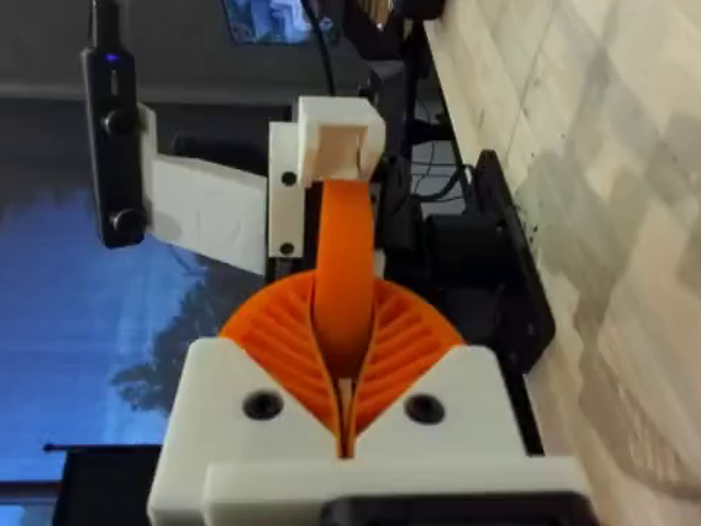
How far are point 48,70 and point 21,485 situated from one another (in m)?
2.15

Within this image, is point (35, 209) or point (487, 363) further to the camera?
point (35, 209)

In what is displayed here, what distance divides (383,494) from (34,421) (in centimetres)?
222.5

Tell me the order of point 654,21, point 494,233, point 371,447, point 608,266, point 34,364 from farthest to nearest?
point 34,364, point 494,233, point 608,266, point 654,21, point 371,447

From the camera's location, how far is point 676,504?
0.26 meters

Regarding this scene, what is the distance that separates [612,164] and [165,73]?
2917 millimetres

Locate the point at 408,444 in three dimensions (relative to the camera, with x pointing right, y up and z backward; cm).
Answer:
(1.3, -4.3, -12.7)

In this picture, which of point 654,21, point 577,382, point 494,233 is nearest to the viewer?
point 654,21

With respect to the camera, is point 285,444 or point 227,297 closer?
point 285,444

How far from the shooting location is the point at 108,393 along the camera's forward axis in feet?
6.58

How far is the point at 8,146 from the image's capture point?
2.65 meters

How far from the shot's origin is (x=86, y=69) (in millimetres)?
311

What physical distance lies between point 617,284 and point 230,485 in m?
0.27

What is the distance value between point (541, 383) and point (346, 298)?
0.908ft

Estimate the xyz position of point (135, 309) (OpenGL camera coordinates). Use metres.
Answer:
(-0.909, -0.194, -2.217)

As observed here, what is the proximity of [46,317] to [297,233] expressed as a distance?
2244 millimetres

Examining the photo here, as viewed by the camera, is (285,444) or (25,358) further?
(25,358)

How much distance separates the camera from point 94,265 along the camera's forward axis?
7.596 feet

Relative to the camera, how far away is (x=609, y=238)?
320 mm

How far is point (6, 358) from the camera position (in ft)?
6.70

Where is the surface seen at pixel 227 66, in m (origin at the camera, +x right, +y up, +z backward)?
(-0.662, 1.054, -2.819)

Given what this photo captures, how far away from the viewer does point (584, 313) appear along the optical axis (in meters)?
0.34

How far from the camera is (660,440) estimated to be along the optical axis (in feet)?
0.89
